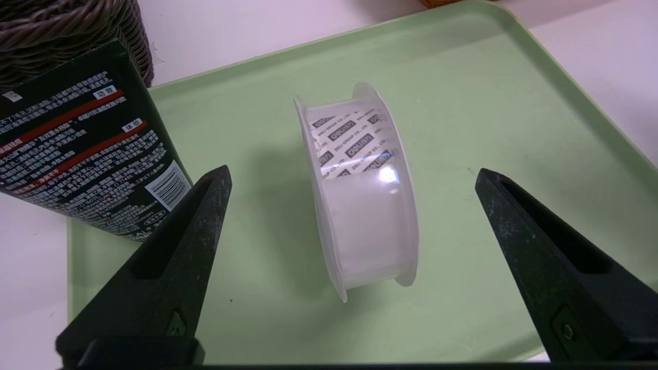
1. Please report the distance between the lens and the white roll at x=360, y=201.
approximately 12.7cm
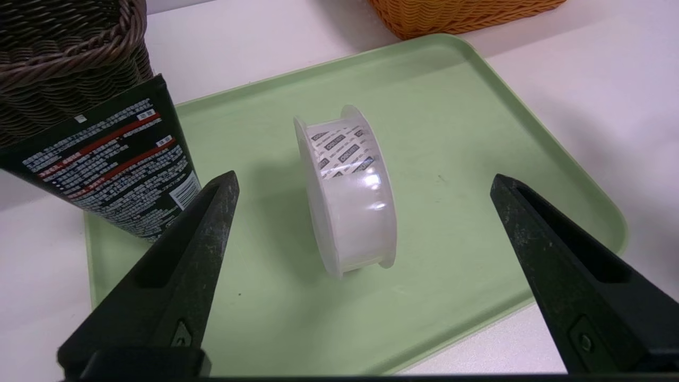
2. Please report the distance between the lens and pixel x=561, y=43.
approximately 38.1cm
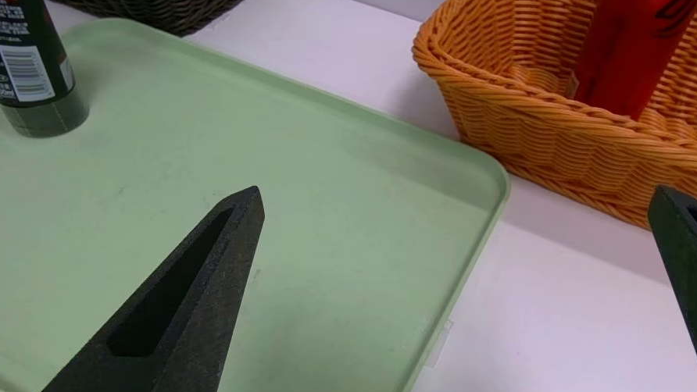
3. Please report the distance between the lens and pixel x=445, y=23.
approximately 32.0cm
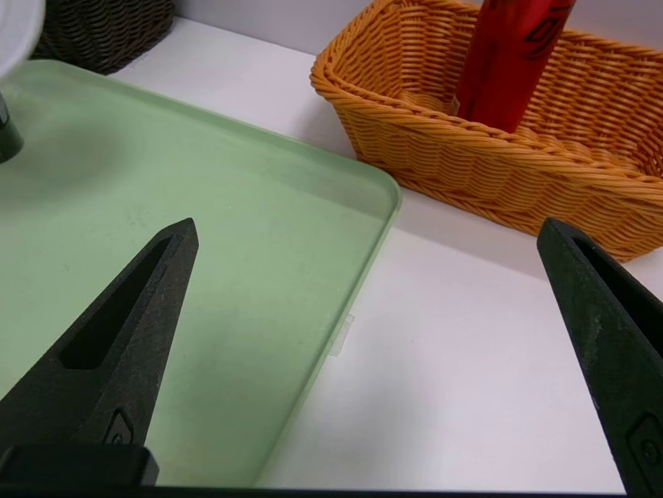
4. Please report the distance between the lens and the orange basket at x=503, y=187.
approximately 30.5cm
